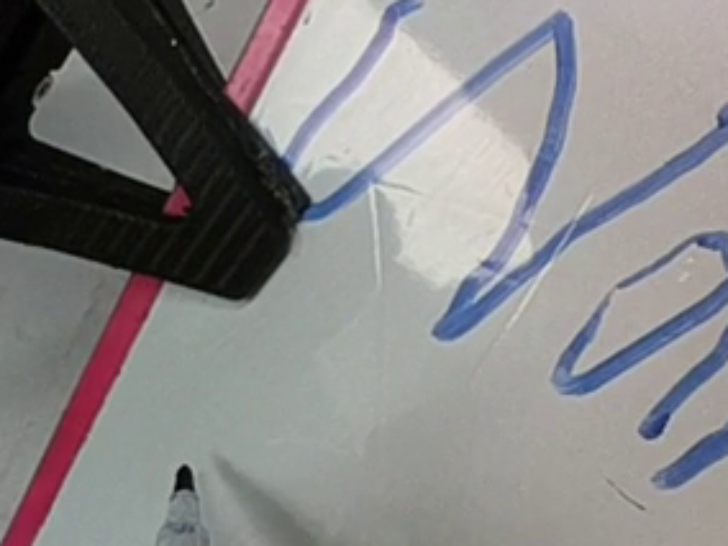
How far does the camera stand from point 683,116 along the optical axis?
125 millimetres

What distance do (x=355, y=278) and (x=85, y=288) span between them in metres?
0.253

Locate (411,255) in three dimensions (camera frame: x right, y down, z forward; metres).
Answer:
(0.007, -0.003, 0.137)

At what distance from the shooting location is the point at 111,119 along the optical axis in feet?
1.448

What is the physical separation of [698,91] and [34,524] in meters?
0.142

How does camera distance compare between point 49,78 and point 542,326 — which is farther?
point 49,78

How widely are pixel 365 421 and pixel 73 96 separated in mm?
362

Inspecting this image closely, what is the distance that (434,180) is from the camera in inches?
5.32

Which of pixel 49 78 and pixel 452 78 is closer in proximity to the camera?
pixel 452 78

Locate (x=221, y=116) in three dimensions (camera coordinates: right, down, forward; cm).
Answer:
(-2.1, -2.4, 13.3)

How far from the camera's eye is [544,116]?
13.0cm

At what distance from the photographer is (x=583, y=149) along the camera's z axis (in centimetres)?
12.9

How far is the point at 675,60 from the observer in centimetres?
12.5

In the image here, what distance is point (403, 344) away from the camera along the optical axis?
138mm

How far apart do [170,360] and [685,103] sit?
3.69 inches

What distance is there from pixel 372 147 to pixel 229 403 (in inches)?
1.93

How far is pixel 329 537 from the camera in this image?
0.474 feet

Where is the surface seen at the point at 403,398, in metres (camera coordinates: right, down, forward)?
(0.006, 0.020, 0.139)

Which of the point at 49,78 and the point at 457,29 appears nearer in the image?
the point at 457,29

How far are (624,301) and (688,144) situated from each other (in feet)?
0.082

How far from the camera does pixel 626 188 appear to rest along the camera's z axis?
128 mm
